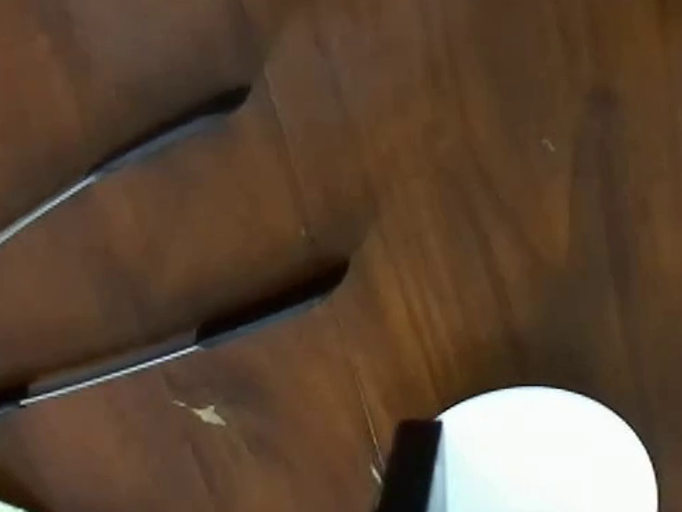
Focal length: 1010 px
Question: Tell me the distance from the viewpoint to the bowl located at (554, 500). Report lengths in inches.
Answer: 19 in from the camera.

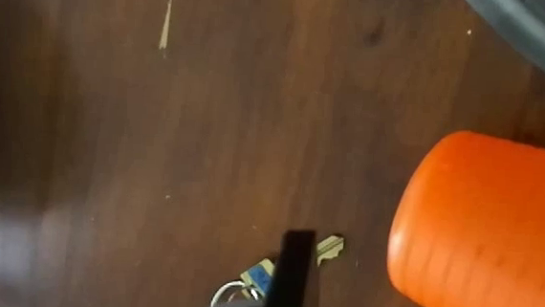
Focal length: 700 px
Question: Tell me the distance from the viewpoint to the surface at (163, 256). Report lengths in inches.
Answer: 13 in from the camera.

